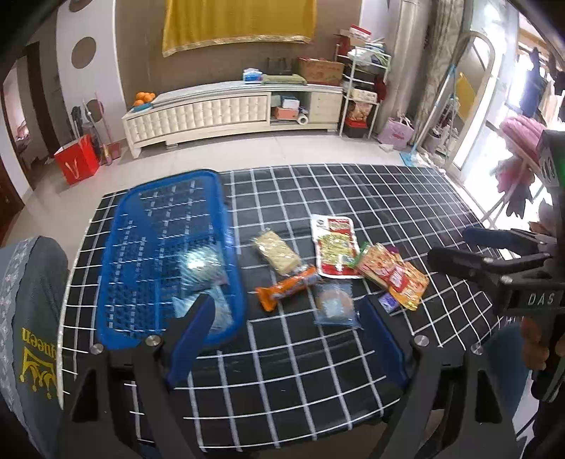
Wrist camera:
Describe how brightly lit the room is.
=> Brightly lit.
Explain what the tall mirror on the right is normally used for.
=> It is normally used for looking at one's reflection.
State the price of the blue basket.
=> Can't tell from the photo.
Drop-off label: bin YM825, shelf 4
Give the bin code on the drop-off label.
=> YM825
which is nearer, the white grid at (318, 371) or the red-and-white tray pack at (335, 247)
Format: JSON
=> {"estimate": "white grid"}
